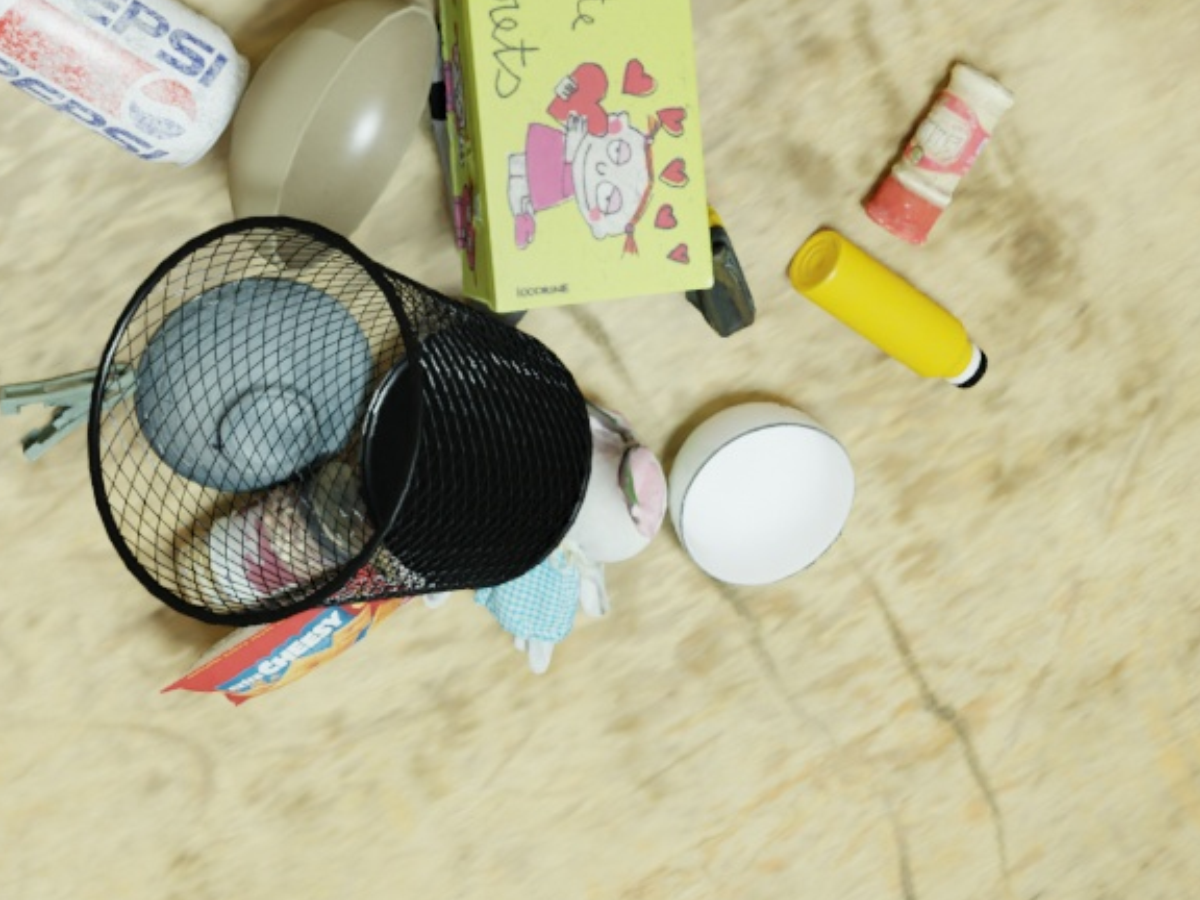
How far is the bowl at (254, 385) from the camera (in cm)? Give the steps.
Edge pixels: (136, 380), (371, 380)
Real span ≈ 13.0 cm
Apparent span = 371 - 136 = 235 px
Focal length ≈ 1910 px
Distance from the camera = focal length · real span / apparent span = 1910 · 13.0 / 235 = 105.7 cm
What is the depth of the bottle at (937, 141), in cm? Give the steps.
Edge pixels: (988, 75), (887, 231)
Real span ≈ 11.0 cm
Apparent span = √((988 - 887)² + (231 - 75)²) = 186 px
Distance from the camera = focal length · real span / apparent span = 1910 · 11.0 / 186 = 113.0 cm
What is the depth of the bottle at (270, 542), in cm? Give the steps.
Edge pixels: (203, 573), (361, 500)
Real span ≈ 9.8 cm
Apparent span = √((361 - 203)² + (573 - 500)²) = 174 px
Distance from the camera = focal length · real span / apparent span = 1910 · 9.8 / 174 = 107.6 cm
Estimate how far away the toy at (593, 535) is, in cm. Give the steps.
Edge pixels: (640, 442), (516, 644)
Real span ≈ 14.2 cm
Apparent span = √((640 - 516)² + (644 - 442)²) = 237 px
Distance from the camera = focal length · real span / apparent span = 1910 · 14.2 / 237 = 114.4 cm
